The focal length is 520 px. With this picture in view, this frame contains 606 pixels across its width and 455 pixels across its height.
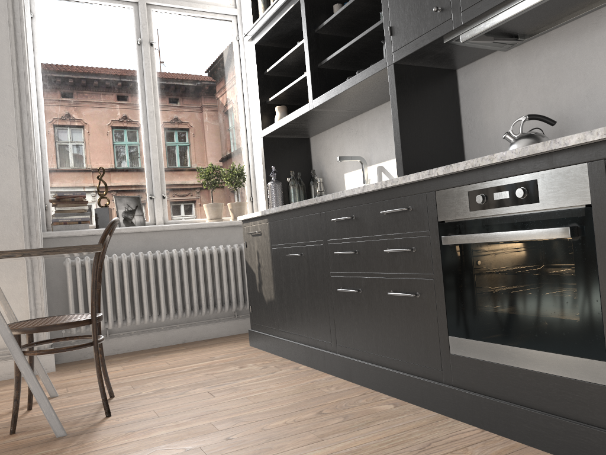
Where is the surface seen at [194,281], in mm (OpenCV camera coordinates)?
(-844, 388, 4103)

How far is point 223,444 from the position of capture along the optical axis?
1.93 m

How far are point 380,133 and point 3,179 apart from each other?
2.49m

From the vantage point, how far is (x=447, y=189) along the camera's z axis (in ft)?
6.42

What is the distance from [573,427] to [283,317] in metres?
2.00

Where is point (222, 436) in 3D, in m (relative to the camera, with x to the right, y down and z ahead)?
(-0.31, 0.78, 2.01)

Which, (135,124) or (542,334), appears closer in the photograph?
(542,334)

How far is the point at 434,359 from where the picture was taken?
82.1 inches

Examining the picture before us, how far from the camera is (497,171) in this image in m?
1.74

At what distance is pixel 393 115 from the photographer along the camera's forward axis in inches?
99.6

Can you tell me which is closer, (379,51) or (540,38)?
(540,38)

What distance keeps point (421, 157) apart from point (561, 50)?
736 millimetres

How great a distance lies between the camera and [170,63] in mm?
4542

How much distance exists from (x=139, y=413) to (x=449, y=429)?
138 centimetres

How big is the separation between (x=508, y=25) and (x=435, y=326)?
126cm

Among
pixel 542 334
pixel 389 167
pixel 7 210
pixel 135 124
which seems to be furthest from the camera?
pixel 135 124

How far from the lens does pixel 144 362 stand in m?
3.55

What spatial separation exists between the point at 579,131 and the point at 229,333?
3.11 m

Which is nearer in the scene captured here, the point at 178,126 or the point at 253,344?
the point at 253,344

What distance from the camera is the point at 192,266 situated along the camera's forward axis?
410cm

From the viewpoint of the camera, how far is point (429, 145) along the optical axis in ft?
8.46

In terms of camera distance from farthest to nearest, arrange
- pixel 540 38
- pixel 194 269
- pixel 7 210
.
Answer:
pixel 194 269 → pixel 7 210 → pixel 540 38

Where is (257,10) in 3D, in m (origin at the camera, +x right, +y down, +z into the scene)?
(-0.35, -1.67, 3.96)
